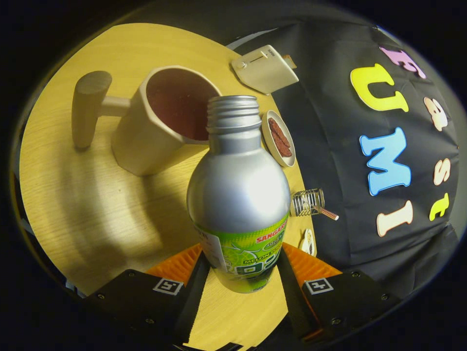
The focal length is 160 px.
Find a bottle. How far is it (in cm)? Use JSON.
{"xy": [238, 195], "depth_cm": 7.4}
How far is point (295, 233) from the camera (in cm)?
45.5
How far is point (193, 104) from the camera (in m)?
0.145
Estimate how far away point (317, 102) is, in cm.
62.4
